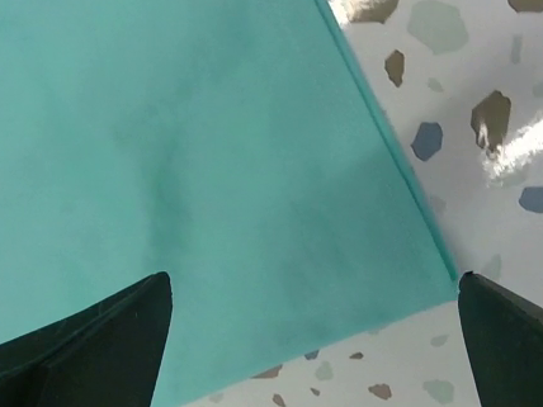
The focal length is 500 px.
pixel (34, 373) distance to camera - 81 millimeters
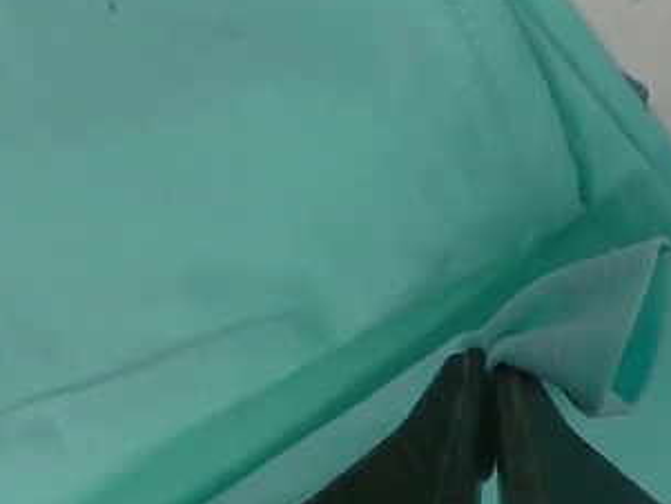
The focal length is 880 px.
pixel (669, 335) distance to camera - 176 millimeters
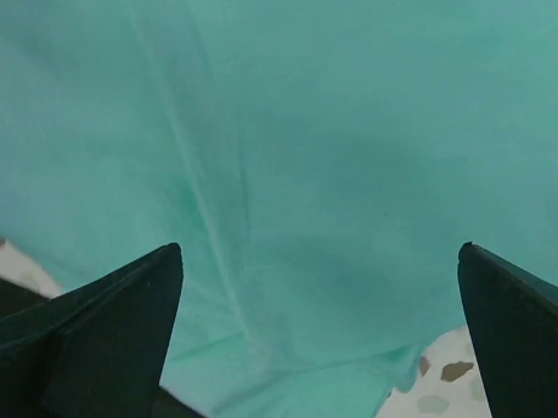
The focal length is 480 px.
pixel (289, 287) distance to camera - 279 millimeters
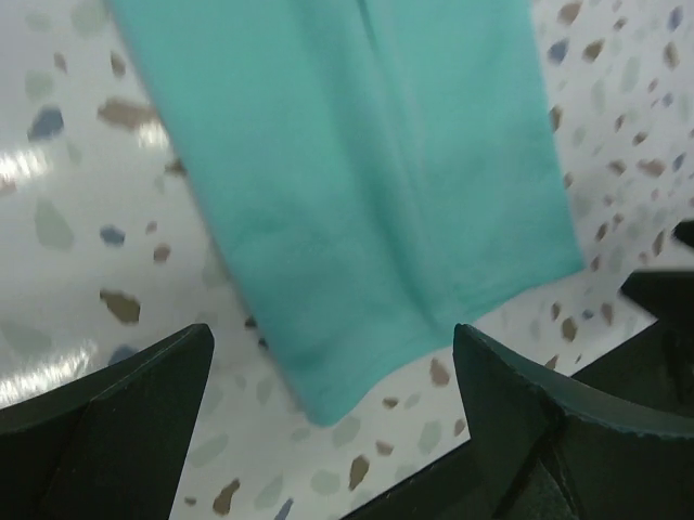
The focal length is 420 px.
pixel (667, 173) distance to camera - 323 millimeters
